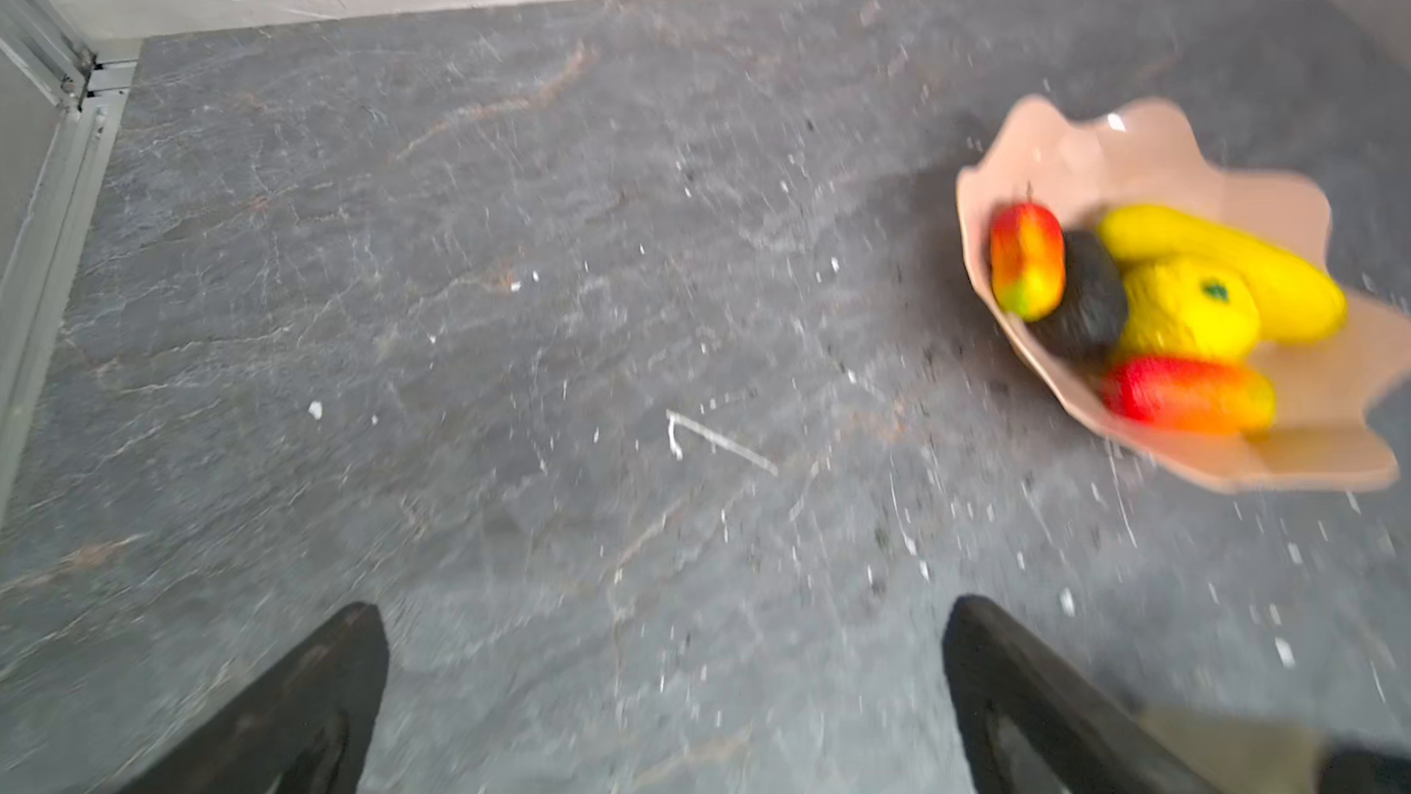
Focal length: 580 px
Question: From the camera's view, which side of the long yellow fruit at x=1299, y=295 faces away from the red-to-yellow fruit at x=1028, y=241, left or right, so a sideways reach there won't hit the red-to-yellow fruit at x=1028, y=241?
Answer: Right.

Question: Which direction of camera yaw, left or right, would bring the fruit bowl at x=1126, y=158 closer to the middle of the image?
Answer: Right.

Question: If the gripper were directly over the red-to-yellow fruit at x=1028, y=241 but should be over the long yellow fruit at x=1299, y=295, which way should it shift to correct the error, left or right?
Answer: Right.

